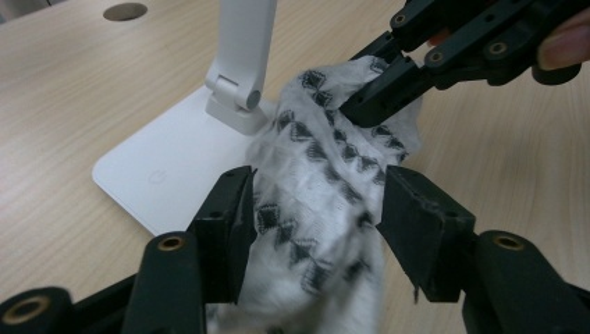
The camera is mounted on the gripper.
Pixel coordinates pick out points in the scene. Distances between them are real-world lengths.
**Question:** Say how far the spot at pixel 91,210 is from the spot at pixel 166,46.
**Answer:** approximately 19.6 centimeters

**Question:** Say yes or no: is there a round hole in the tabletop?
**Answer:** Yes

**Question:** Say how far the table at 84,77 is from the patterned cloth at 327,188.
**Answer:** approximately 27.4 centimeters

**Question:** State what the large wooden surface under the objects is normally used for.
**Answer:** It is a table, used for putting things on or working at.

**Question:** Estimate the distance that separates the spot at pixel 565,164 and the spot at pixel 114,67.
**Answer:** approximately 39.0 centimeters

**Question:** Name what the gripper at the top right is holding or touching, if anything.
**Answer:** A patterned cloth

